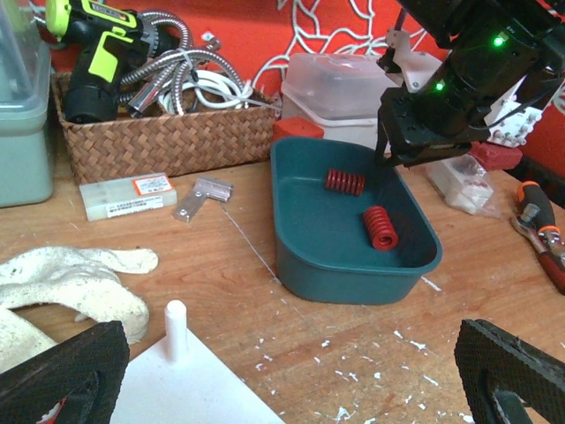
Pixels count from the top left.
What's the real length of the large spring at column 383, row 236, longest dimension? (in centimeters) Around 5.7 cm
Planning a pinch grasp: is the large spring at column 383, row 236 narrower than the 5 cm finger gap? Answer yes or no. Yes
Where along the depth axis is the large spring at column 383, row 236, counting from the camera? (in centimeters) Around 39.9 cm
